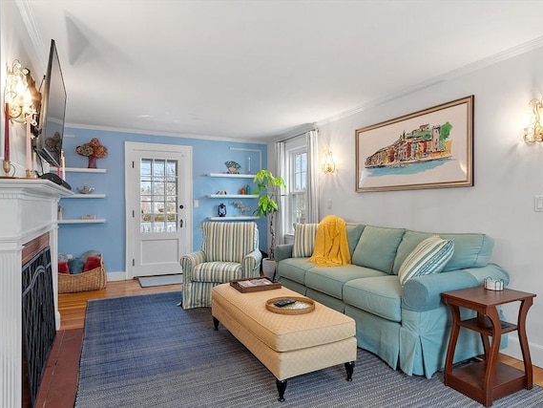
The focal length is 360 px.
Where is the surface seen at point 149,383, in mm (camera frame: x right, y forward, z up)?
(-794, 2317, -1166)

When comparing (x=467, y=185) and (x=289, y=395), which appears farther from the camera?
(x=467, y=185)

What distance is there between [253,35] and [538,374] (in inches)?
121

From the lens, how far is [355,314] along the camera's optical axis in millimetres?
2902

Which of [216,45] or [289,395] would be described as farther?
[216,45]

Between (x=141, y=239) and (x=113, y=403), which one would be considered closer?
(x=113, y=403)

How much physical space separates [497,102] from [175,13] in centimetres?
251

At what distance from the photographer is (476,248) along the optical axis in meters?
2.79

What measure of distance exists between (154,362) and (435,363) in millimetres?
1991

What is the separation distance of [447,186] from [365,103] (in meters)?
1.45

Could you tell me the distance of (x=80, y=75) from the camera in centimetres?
321

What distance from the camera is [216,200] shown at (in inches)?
244

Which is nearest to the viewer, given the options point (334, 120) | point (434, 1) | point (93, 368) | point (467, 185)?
point (434, 1)

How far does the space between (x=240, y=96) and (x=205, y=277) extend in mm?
2000

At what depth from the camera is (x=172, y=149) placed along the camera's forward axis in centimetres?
582

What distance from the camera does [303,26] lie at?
92.7 inches

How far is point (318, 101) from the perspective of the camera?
4.08 meters

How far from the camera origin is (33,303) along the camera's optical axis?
7.27 ft

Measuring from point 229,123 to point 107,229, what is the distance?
8.00 ft

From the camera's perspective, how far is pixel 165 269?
19.0ft

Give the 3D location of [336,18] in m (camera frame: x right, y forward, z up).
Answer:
(0.41, 2.26, 1.17)

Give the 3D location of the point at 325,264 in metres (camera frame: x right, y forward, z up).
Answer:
(0.57, 3.71, -0.63)

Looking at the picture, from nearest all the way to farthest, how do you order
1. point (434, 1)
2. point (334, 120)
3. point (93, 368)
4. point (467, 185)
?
1. point (434, 1)
2. point (93, 368)
3. point (467, 185)
4. point (334, 120)
